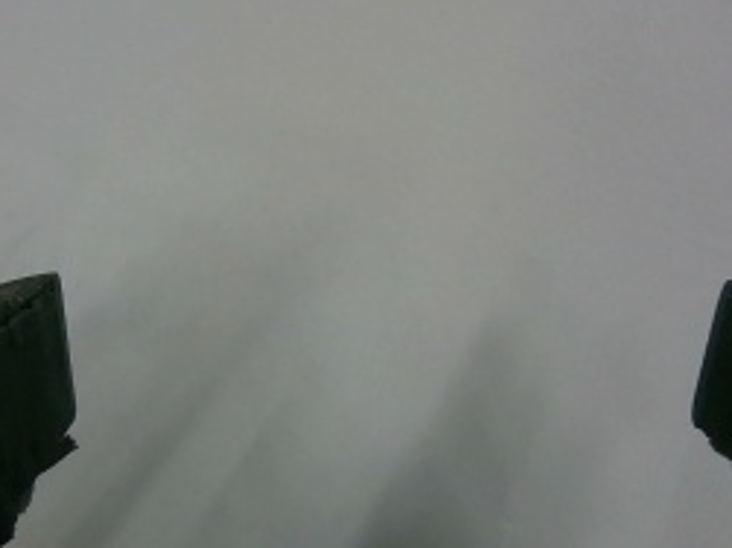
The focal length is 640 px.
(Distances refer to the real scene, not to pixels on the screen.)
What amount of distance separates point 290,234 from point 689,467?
114 mm

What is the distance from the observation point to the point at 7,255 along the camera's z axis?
0.15m

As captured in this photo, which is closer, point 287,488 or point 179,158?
point 287,488

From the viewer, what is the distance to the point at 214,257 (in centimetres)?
16.1

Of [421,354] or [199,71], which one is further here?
[199,71]

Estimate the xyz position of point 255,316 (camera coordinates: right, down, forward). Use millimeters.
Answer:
(-28, 10, 155)

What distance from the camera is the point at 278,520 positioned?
0.435ft

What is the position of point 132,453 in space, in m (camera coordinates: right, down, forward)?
(-0.051, 0.039, 0.133)

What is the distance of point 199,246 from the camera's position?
16.2 centimetres

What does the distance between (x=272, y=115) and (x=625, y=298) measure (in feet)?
0.37

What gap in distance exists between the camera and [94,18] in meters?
0.20

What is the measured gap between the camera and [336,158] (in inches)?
7.25

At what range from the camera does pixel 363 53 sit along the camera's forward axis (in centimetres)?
20.8

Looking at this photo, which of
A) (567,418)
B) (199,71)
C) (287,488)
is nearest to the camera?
(287,488)

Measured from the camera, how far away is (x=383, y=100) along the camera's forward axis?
0.20 meters

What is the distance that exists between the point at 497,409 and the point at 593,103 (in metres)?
0.12

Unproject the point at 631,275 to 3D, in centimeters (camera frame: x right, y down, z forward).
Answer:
(7.4, 0.0, 18.3)

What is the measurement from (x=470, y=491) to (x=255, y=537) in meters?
0.05

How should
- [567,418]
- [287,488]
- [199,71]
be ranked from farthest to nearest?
1. [199,71]
2. [567,418]
3. [287,488]

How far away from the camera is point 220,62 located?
0.20 metres

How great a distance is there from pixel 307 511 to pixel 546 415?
0.06 metres

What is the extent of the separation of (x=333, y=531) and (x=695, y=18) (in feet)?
0.77

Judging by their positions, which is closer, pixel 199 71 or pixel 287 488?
pixel 287 488
